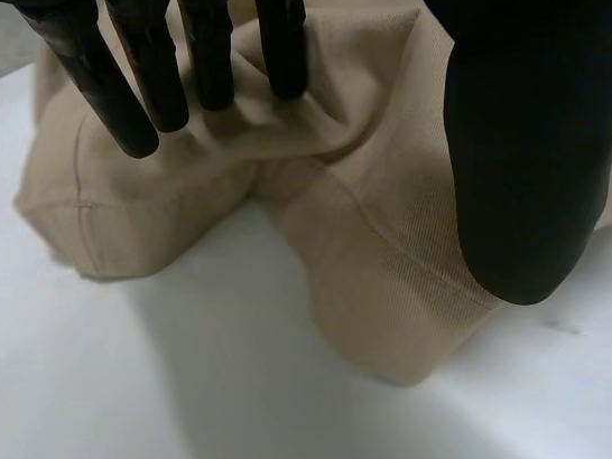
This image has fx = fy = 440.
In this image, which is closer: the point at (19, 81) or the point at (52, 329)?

The point at (52, 329).

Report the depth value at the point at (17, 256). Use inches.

9.1 in.

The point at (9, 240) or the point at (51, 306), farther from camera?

The point at (9, 240).

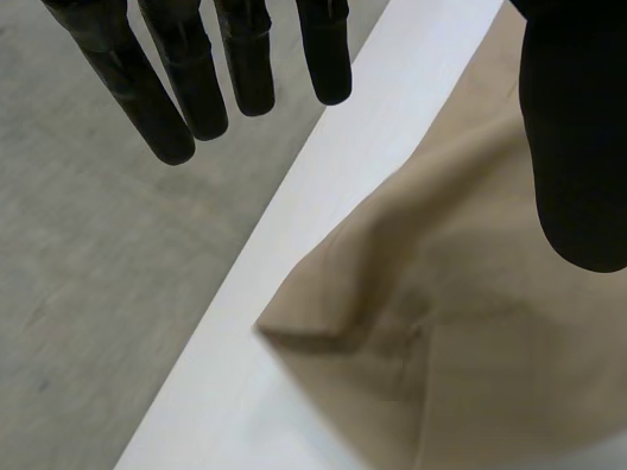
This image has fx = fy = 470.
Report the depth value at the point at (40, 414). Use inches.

17.5 in.

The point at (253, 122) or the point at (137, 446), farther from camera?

The point at (253, 122).

